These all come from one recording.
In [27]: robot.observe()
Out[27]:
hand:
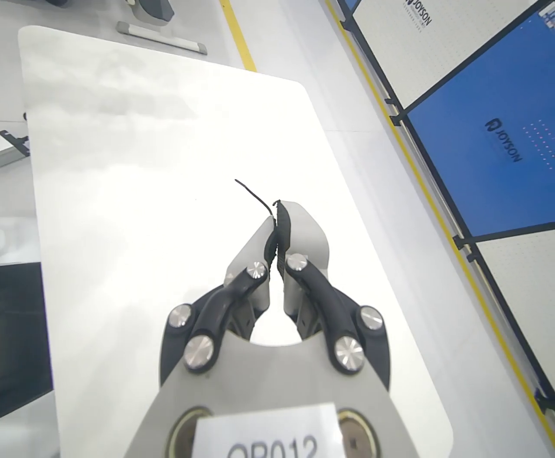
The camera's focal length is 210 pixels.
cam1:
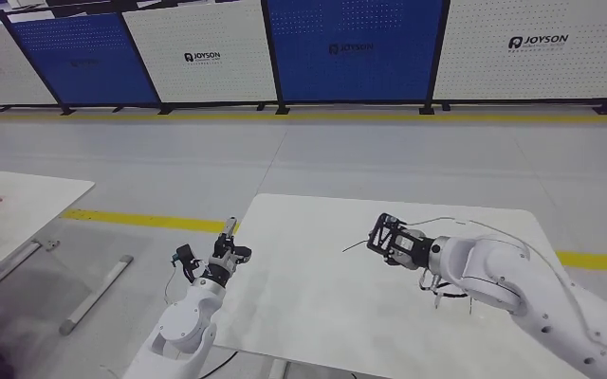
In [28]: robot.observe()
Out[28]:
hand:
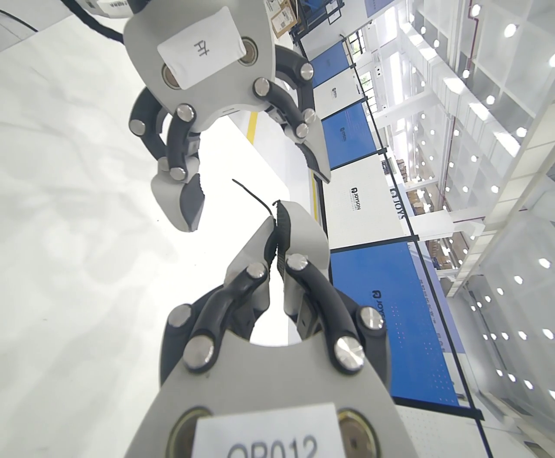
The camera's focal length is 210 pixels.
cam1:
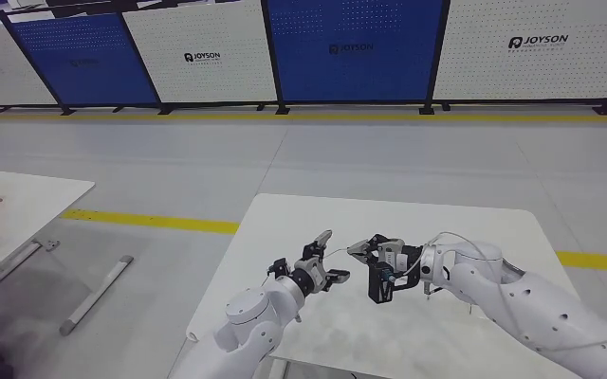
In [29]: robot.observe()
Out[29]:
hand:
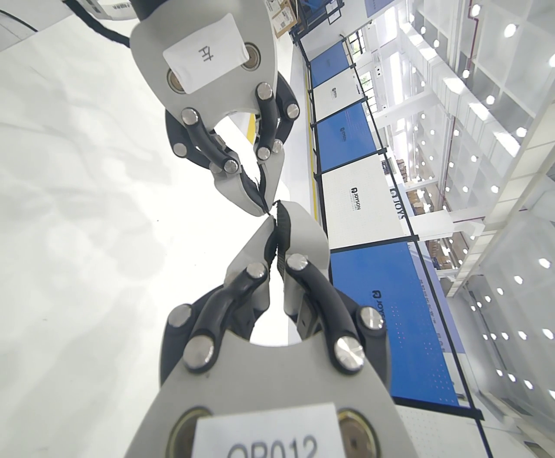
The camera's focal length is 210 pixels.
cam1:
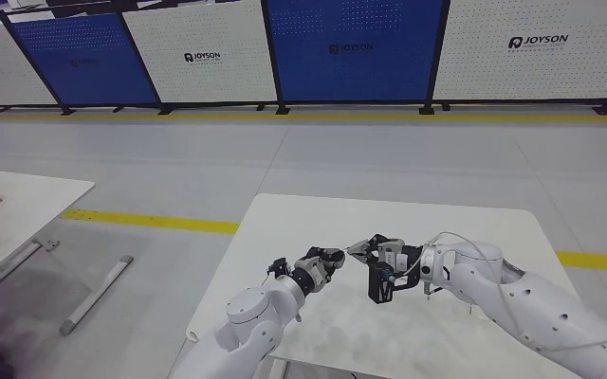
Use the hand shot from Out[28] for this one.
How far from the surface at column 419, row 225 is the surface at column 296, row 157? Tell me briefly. Roughly 4.69 m.
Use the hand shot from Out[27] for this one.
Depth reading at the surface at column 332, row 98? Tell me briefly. About 1.74 m from the camera.
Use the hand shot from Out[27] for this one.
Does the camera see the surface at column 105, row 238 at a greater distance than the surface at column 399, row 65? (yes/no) no
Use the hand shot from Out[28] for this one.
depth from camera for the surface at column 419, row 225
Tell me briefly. 5.46 m.
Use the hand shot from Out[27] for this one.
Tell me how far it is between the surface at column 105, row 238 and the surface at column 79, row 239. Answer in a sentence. It's about 0.03 m.
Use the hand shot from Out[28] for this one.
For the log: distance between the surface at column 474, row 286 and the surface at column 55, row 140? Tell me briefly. Around 9.02 m, point to point.
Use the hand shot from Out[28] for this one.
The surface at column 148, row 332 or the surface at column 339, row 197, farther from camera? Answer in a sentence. My answer is the surface at column 339, row 197.
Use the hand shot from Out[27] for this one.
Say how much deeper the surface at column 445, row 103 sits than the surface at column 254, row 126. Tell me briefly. 1.30 m farther.
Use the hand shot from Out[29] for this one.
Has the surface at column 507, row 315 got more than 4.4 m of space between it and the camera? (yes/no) yes
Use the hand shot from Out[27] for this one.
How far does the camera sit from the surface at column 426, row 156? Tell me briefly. Around 1.96 m.
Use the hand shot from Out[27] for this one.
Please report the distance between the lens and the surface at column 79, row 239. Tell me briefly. Close to 0.26 m.
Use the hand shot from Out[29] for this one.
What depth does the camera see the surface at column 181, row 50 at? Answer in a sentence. The camera is 0.10 m from the surface at column 181, row 50.
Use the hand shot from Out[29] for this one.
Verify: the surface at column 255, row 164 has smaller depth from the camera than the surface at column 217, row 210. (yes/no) no
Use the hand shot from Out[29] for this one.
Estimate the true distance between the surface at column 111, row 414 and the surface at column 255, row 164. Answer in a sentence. It's about 0.51 m.
